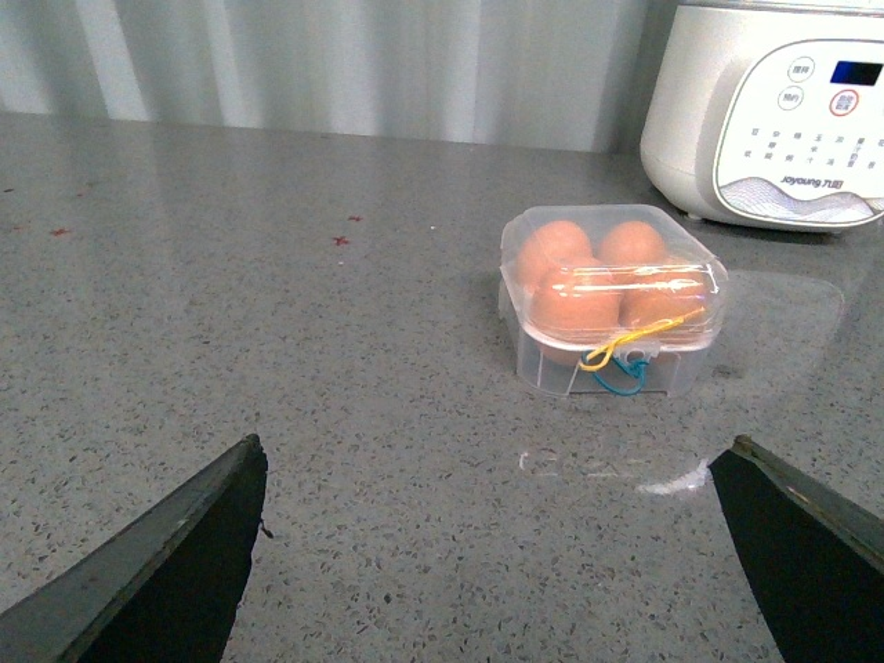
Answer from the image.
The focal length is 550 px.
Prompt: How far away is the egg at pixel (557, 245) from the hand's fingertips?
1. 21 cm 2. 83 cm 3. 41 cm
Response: 1.

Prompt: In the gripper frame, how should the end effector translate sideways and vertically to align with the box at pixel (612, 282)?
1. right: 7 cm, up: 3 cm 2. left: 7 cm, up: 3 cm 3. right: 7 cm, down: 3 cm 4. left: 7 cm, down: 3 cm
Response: 3.

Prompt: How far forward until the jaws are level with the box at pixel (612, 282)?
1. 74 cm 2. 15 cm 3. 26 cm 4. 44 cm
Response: 2.

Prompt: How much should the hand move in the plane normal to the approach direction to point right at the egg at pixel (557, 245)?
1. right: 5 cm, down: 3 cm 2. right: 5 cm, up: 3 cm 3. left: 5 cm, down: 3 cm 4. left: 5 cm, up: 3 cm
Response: 1.

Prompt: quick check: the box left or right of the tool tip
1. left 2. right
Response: 2.

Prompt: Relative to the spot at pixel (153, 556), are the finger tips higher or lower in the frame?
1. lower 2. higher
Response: 2.

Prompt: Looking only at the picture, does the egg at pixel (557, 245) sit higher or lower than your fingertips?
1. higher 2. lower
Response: 1.

